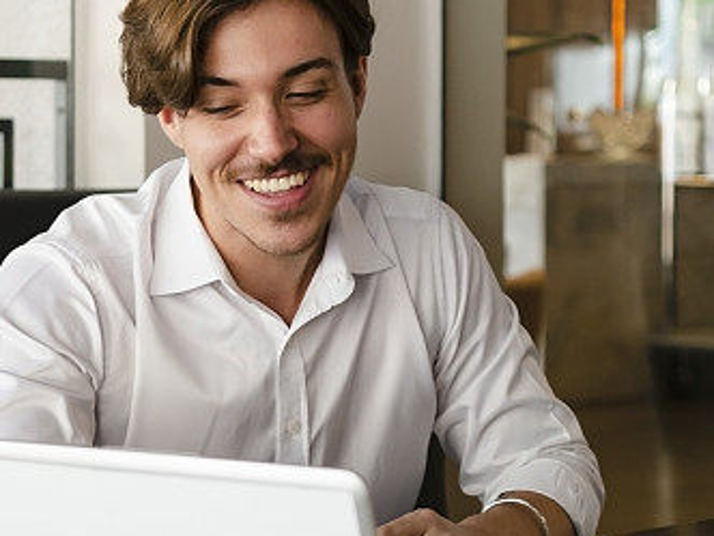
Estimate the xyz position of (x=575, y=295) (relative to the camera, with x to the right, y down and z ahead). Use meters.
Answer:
(0.40, 0.05, 3.71)

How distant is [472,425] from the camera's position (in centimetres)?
236

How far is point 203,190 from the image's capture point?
220cm

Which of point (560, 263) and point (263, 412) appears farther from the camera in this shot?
point (560, 263)

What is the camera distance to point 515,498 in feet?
6.75

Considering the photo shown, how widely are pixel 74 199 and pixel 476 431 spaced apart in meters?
0.70

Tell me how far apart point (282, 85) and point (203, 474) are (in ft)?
3.17

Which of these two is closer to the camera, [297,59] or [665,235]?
[297,59]

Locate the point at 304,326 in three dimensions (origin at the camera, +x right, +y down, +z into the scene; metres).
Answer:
(-0.06, 0.06, 2.24)

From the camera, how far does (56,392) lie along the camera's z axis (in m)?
2.02

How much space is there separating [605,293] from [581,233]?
0.12 meters

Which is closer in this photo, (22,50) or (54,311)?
(54,311)

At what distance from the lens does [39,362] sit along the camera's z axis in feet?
6.67

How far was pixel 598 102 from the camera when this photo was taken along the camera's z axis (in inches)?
144

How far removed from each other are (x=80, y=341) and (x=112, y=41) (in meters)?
1.21

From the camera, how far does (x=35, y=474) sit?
133cm

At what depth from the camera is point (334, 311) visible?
228cm

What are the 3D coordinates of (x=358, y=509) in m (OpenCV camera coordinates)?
(0.00, 0.14, 1.18)

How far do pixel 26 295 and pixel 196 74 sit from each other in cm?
29

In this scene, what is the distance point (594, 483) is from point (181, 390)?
46 centimetres

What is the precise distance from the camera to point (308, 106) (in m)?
2.17
